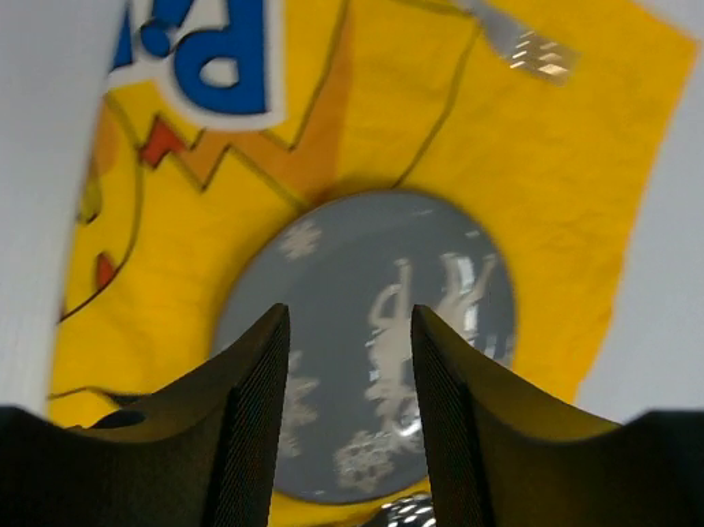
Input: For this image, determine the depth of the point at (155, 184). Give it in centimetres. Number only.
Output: 28.4
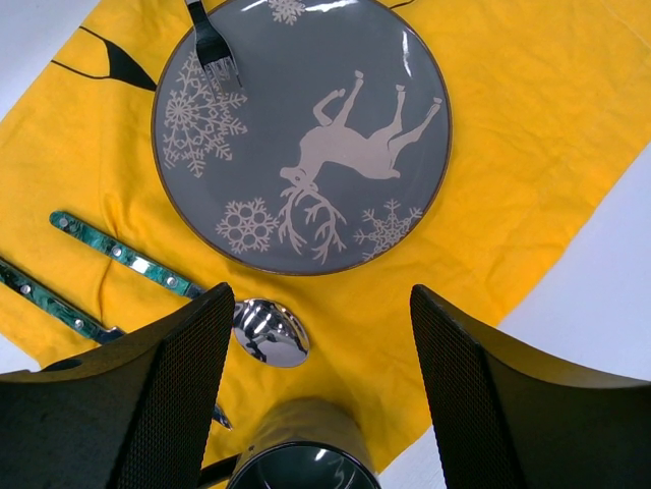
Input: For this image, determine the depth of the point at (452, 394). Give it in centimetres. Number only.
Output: 9.9
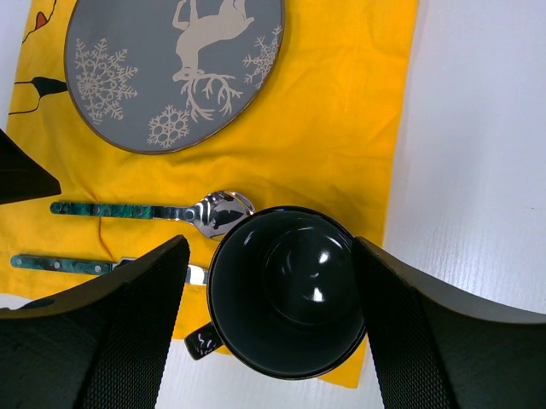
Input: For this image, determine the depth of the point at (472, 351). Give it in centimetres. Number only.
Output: 5.9
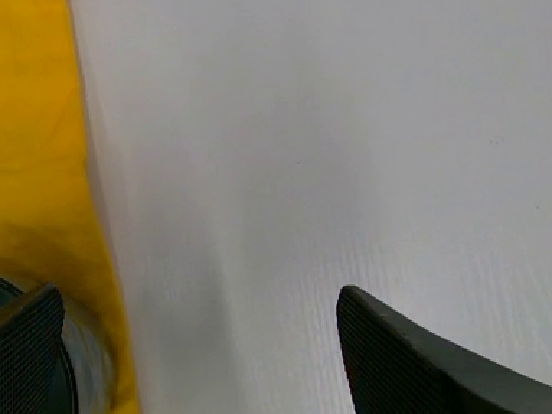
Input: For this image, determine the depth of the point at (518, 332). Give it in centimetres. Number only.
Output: 26.7
